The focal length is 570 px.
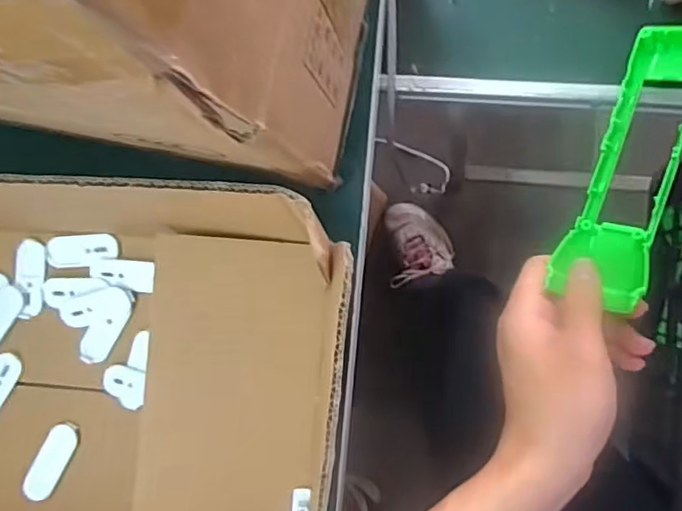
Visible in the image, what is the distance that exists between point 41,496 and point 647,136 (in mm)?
670

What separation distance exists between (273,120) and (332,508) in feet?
0.77

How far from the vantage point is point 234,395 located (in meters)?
0.36

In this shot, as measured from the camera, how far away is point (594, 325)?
295mm

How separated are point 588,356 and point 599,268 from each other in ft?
0.18

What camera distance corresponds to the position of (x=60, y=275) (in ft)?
1.22

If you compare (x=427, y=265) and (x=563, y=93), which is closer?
(x=563, y=93)

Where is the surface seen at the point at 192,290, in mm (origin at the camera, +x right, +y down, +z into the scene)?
(-85, 20, 332)

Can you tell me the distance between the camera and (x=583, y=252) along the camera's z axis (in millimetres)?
317

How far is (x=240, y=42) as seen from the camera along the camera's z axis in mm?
167

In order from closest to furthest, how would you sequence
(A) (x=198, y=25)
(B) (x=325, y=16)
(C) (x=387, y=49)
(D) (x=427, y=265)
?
(A) (x=198, y=25)
(B) (x=325, y=16)
(C) (x=387, y=49)
(D) (x=427, y=265)

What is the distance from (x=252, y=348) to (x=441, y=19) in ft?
0.83

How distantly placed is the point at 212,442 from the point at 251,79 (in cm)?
24.5

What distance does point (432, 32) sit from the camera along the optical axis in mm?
386

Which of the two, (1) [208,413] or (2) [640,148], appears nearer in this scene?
(1) [208,413]

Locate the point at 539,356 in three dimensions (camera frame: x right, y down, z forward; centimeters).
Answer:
(10.4, 5.3, 29.1)

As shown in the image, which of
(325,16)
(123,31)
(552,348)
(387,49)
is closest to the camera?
(123,31)

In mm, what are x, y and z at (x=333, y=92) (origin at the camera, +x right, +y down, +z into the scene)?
(-3, -81, 284)

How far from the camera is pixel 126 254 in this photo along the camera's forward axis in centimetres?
36.6

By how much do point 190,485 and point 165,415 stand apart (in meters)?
0.05

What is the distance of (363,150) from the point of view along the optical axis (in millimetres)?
345

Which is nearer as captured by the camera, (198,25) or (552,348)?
(198,25)

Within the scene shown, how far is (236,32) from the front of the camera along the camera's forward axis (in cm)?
16.3
